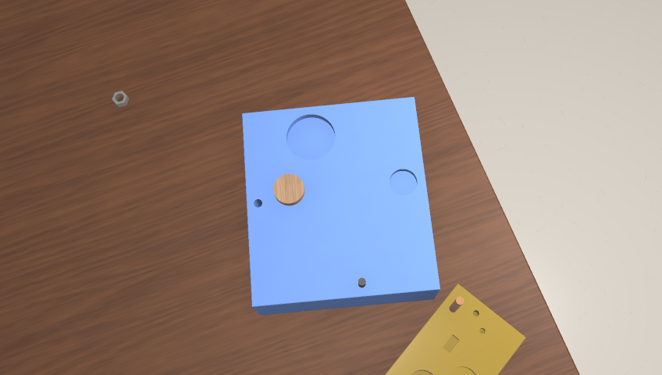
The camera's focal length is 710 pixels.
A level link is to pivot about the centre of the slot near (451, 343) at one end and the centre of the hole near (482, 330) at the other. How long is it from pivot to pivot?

About 4cm.

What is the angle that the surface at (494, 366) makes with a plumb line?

About 90°.

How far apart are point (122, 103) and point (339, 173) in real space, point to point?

About 29cm.

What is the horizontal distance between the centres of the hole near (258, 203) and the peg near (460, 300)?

About 23cm.

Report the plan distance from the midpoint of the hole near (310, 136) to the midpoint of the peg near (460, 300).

About 23cm.

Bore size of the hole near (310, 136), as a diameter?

About 5cm.

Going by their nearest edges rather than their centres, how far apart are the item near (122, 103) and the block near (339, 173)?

About 16cm.

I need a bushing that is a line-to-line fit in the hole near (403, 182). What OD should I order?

About 3cm.

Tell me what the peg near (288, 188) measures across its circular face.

About 3cm.

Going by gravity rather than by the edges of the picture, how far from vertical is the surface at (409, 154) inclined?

About 90°.

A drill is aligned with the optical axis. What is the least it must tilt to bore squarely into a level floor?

About 18°.

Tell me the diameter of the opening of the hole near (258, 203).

About 1cm.

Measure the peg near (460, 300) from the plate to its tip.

About 5cm.

